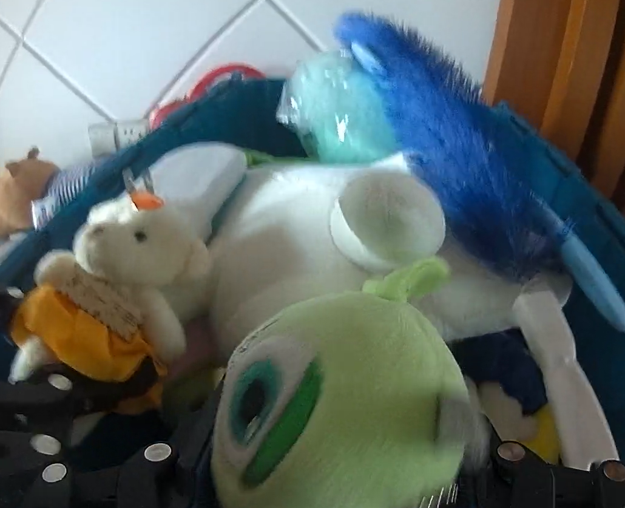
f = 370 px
From this vantage point, how far off is the spot at (585, 13)? Answer in millimeters.
Approximately 417 mm.

Work out how far the spot at (523, 403) is from the camera's viewpoint. Answer in millimeters.
That's 184 mm.

Looking at this photo, is the spot at (193, 403) or the spot at (81, 294) farther from where the picture was taken?
It's the spot at (193, 403).

